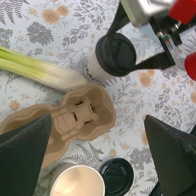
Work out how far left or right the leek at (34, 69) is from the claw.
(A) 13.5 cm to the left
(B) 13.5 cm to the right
A
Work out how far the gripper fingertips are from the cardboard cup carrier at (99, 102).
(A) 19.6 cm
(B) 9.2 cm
A
